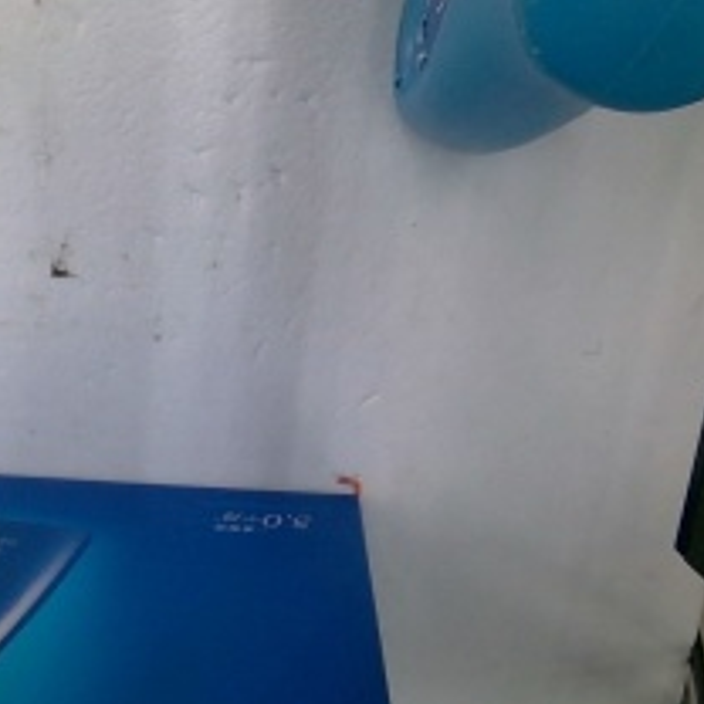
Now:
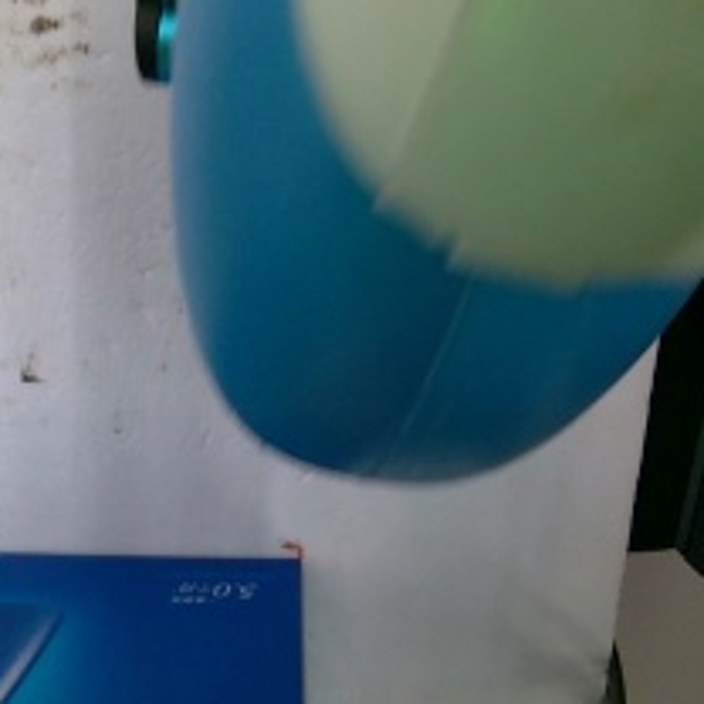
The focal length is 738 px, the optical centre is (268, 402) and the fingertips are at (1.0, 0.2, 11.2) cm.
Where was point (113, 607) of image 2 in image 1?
[146, 531]
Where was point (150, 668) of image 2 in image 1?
[196, 593]
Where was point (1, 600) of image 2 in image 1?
[20, 520]
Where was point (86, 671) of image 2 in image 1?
[120, 593]
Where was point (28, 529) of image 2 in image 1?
[51, 450]
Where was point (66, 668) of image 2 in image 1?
[93, 591]
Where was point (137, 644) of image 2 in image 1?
[178, 568]
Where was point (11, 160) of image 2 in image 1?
[54, 12]
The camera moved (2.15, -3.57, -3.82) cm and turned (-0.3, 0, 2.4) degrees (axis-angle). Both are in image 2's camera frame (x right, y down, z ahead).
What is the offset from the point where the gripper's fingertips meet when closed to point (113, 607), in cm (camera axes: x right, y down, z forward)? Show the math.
Same point in image 1: (146, 531)
Lens distortion: small
Without the rotation = (146, 531) rotated by (0.3, 0, -2.4) degrees = (152, 532)
Parallax in y = 532 - 607 = -75 px
Pixels from centre = 532 - 402 = 130 px
Depth = (focal length × move down - pixels from centre × move ahead) / parallax = (738 × (-3.57) - 130 × (-3.82)) / (-75) = (-2634.66 - (-496.6)) / (-75) = -2138.06 / (-75) = 28.5 cm
Right of the camera = (x - centre x) × depth / focal length = (113 - 268) × 28.5 / 738 = -6.0 cm
Down from the camera = (y - centre y) × depth / focal length = (607 - 402) × 28.5 / 738 = 7.9 cm
Offset = (right, down, depth) - fingertips = (-6.0, 7.9, 28.5) - (1.0, 0.2, 11.2) = (-7.0, 7.7, 17.3) cm
Between the fingers? no
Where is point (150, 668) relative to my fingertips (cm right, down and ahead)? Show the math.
Same point in image 1: (196, 593)
Lens distortion: small
Without the rotation = (196, 593) rotated by (0.3, 0, -2.4) degrees = (204, 592)
Parallax in y = 592 - 668 = -76 px
Pixels from centre = 592 - 402 = 190 px
Depth = (focal length × move down - pixels from centre × move ahead) / parallax = (738 × (-3.57) - 190 × (-3.82)) / (-76) = (-2634.66 - (-725.8)) / (-76) = -1908.86 / (-76) = 25.1 cm
Right of the camera = (x - centre x) × depth / focal length = (150 - 268) × 25.1 / 738 = -4.0 cm
Down from the camera = (y - centre y) × depth / focal length = (668 - 402) × 25.1 / 738 = 9.0 cm
Offset = (right, down, depth) - fingertips = (-4.0, 9.0, 25.1) - (1.0, 0.2, 11.2) = (-5.0, 8.8, 13.9) cm
Between the fingers? no
